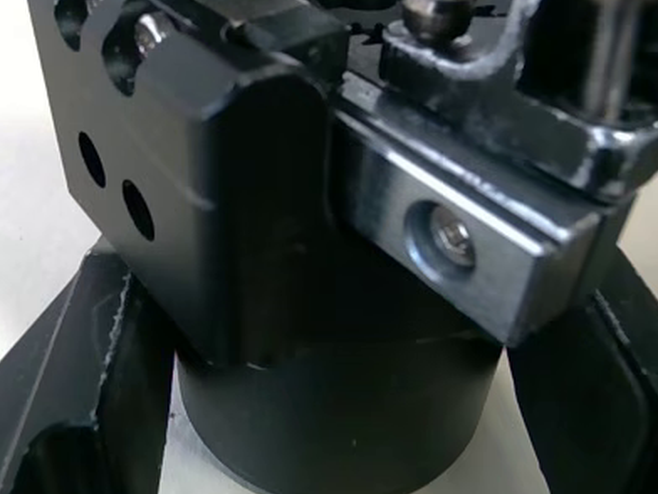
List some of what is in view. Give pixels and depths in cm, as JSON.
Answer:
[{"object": "hex screw", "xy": [437, 0], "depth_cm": 5.5}]

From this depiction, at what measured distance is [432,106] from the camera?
2.24 inches

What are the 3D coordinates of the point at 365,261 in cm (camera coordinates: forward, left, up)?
(6.4, -0.3, -0.1)

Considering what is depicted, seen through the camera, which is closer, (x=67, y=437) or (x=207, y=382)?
(x=67, y=437)

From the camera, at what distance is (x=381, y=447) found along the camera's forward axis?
84 millimetres

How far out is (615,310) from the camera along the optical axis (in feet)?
0.23

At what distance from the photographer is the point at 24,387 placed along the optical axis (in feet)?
0.20

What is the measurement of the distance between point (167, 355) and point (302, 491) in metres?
0.03

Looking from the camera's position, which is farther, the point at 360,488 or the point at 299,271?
the point at 360,488

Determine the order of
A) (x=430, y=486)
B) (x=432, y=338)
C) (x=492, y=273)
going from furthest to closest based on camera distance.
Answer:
(x=430, y=486)
(x=432, y=338)
(x=492, y=273)

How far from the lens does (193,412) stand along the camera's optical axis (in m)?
0.09

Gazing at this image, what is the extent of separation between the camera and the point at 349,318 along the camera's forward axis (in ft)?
0.22

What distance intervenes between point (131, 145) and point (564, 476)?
59mm

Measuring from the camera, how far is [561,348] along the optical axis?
7.5 centimetres

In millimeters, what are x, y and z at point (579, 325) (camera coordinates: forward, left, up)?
(71, -26, -8)

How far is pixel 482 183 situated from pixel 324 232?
0.01m

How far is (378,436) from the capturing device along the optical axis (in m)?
0.08
